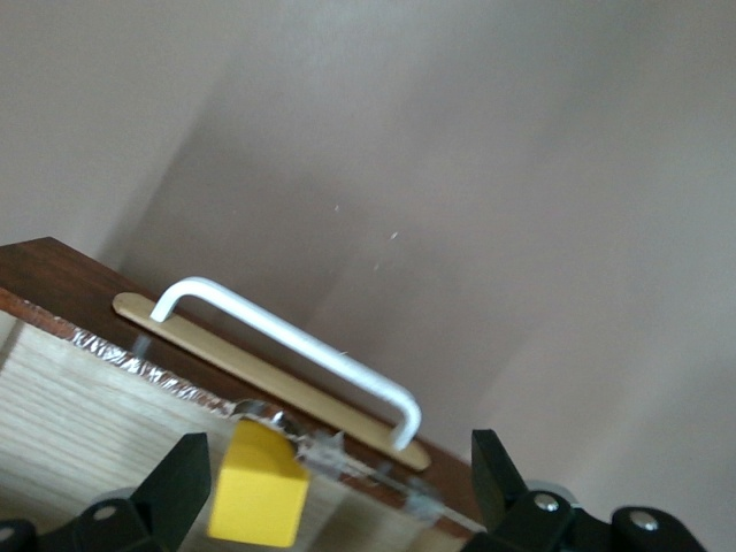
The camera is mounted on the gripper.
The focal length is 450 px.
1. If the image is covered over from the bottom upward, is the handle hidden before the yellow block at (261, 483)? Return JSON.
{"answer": "no"}
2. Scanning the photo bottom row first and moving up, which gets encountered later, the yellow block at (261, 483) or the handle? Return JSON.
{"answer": "the handle"}
